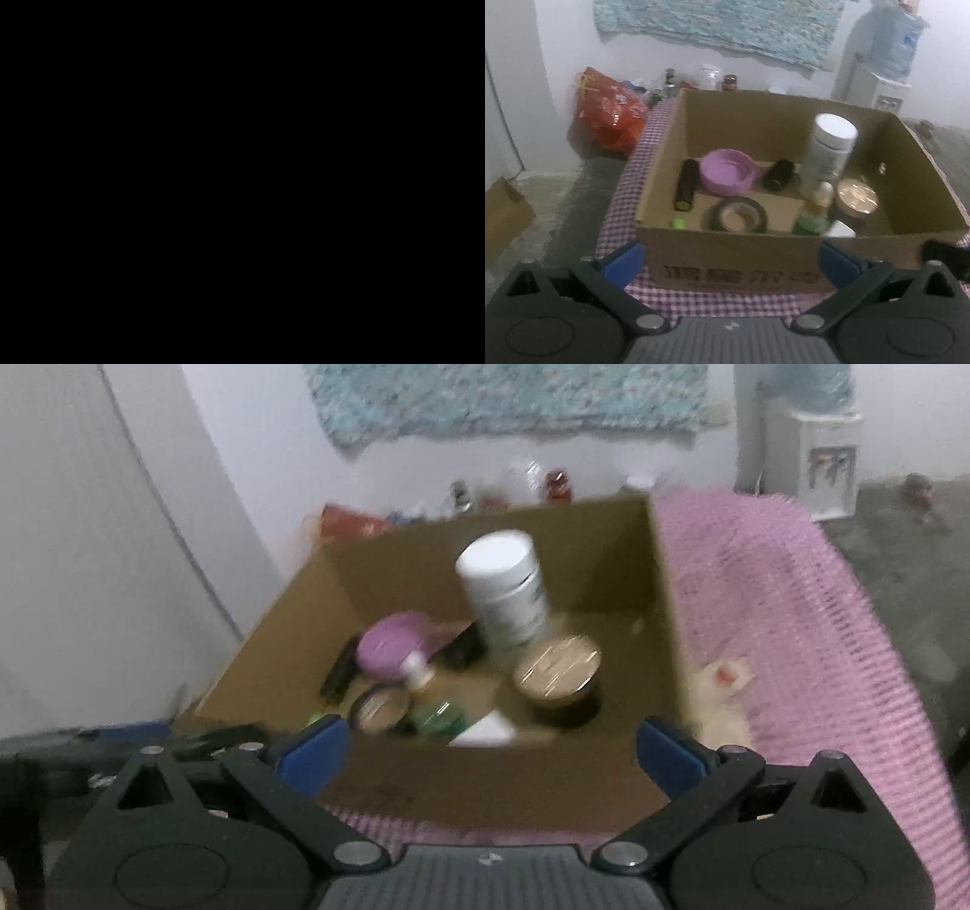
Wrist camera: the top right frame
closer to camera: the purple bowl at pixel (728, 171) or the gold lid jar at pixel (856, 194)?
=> the gold lid jar
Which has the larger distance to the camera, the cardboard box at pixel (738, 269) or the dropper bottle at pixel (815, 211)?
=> the dropper bottle
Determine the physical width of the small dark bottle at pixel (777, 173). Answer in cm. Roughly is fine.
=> 4 cm
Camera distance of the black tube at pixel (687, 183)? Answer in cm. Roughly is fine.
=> 35 cm
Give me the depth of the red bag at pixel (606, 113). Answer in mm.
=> 848 mm
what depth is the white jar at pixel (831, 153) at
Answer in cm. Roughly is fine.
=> 31 cm
